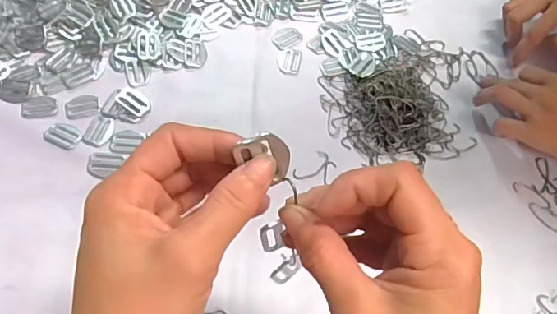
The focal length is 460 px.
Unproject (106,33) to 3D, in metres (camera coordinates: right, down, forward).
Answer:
(-0.180, -0.130, 0.485)

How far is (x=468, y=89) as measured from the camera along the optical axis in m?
0.48

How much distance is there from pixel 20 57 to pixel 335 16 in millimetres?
337

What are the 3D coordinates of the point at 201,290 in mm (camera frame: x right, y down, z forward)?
(-30, 51, 178)

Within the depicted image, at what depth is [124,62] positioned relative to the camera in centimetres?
47.5

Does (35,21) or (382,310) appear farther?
(35,21)

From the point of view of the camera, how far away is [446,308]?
177 millimetres

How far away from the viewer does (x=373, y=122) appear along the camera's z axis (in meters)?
0.45

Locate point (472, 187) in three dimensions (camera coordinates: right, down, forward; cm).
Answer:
(18.0, 2.8, 42.8)

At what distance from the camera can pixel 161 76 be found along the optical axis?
473 mm

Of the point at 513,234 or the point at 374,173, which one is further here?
the point at 513,234

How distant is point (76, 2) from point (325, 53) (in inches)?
10.63

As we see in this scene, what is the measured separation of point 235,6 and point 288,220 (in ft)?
1.20

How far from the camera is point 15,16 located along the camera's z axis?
0.49m

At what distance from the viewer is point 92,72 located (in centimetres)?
47.0

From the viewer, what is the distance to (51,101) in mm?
449

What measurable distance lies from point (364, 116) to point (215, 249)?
307 millimetres

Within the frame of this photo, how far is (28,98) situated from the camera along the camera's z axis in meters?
0.45

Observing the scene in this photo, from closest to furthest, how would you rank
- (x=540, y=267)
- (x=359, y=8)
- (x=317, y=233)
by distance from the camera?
(x=317, y=233)
(x=540, y=267)
(x=359, y=8)

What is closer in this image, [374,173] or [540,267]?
[374,173]

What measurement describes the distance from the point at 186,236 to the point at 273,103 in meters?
0.30

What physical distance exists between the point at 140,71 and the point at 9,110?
0.13 metres

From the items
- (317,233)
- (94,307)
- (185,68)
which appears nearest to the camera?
(94,307)
